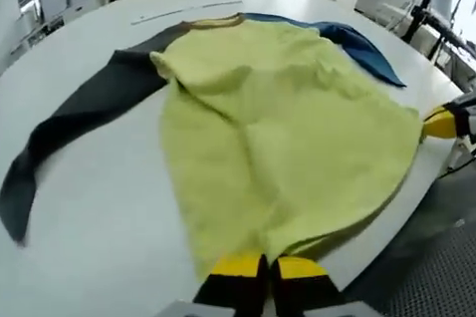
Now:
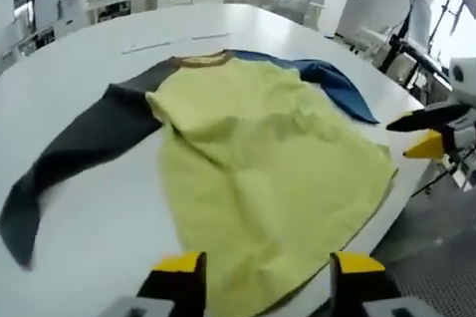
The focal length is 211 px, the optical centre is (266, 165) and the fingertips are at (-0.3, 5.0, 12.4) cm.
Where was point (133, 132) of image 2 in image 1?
[136, 91]
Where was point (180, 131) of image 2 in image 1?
[185, 85]
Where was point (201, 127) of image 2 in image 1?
[209, 79]
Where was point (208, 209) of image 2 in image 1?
[213, 169]
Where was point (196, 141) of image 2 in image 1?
[203, 93]
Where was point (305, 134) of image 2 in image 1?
[326, 89]
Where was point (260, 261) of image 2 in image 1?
[269, 226]
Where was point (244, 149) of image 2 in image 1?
[256, 100]
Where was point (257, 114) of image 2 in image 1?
[272, 66]
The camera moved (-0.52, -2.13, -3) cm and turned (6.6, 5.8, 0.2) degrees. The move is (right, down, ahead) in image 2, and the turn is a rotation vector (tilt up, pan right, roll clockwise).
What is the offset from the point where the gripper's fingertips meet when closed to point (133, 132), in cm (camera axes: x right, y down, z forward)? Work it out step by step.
In image 1: (136, 91)
Lens distortion: too large to triangulate
Depth by eye ≈ 22.2 cm
Right of the camera ≈ -16.6 cm
Down from the camera ≈ -4.2 cm
From the fingertips = (right, down, depth) - fingertips = (-16.6, -4.2, 22.2) - (-0.3, 5.0, 12.4) = (-16.3, -9.2, 9.8) cm
Between the fingers? no
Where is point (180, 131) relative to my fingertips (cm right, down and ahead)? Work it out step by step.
In image 1: (185, 85)
Lens distortion: too large to triangulate
Depth by eye ≈ 22.6 cm
Right of the camera ≈ -9.9 cm
Down from the camera ≈ -4.0 cm
From the fingertips = (right, down, depth) - fingertips = (-9.9, -4.0, 22.6) - (-0.3, 5.0, 12.4) = (-9.6, -9.0, 10.2) cm
Between the fingers? no
